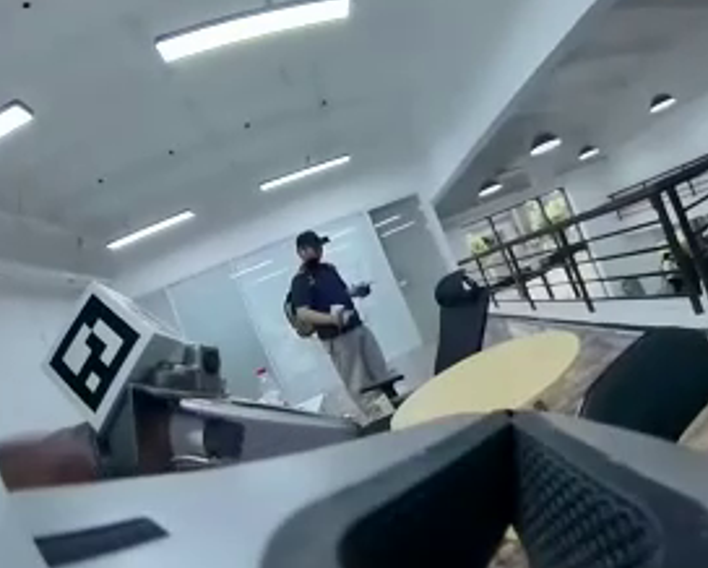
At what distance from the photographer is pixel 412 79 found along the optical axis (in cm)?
506.7

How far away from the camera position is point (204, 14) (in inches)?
120.74

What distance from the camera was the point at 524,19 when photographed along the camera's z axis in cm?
228.0

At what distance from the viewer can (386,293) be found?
6.137 m

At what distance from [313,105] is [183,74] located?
1.928 m

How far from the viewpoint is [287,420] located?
0.242 meters

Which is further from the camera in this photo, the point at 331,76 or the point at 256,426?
the point at 331,76

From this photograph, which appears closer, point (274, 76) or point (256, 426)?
point (256, 426)

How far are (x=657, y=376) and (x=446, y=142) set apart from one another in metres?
4.790

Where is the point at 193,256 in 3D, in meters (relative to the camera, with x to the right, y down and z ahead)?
(-2.403, -0.357, 6.204)

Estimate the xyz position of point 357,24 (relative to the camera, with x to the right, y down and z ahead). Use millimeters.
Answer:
(-141, -2663, 3695)

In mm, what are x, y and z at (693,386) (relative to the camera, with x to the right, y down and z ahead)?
(595, 226, 536)

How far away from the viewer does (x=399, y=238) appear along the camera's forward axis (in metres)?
6.148

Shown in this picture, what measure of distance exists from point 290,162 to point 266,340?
264.6cm

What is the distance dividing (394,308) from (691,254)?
15.051ft

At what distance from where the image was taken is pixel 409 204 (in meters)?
6.122

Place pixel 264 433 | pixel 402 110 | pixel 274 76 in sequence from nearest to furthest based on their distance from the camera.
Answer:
pixel 264 433, pixel 274 76, pixel 402 110

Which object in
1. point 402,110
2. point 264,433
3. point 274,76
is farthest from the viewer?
point 402,110

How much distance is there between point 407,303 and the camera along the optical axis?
6.106 m

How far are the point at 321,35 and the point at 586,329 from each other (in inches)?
156.75

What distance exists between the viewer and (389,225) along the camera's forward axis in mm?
6170

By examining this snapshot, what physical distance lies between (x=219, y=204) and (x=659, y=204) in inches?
234.10
